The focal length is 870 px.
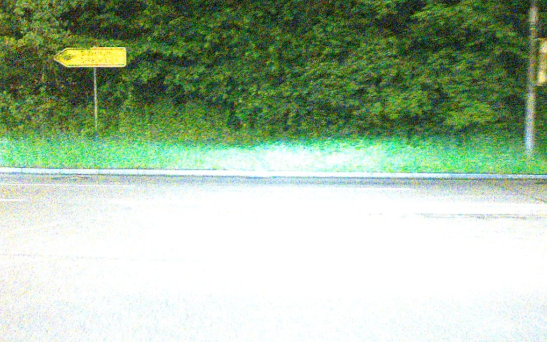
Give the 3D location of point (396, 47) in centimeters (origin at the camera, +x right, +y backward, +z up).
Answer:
(328, -2302, 316)

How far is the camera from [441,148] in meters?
23.1

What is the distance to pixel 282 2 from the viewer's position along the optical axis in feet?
83.4

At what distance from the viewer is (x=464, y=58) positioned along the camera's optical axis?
76.3 feet

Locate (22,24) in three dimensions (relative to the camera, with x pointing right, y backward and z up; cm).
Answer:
(-706, -2445, 393)

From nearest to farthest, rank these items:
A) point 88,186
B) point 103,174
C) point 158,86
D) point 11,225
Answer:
point 11,225, point 88,186, point 103,174, point 158,86

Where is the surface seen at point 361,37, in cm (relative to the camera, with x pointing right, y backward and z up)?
(242, -2368, 348)

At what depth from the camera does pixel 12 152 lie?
23183 mm

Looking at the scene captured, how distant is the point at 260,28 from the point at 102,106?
509cm

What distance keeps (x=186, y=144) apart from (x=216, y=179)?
220 centimetres

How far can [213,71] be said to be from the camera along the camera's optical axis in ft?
83.1

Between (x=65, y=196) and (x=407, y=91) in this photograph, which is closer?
(x=65, y=196)

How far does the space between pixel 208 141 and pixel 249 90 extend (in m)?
2.95

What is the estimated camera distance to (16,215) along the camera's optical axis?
13.5 meters

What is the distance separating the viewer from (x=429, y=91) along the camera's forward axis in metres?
23.5

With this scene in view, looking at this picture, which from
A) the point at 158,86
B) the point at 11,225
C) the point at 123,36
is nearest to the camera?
the point at 11,225

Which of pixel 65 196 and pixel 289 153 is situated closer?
pixel 65 196

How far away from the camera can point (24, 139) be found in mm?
24230

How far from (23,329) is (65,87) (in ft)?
66.3

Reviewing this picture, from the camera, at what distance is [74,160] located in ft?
74.7

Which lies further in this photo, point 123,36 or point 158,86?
point 158,86

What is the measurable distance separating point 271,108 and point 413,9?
4.96 meters

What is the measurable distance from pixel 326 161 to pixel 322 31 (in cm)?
362
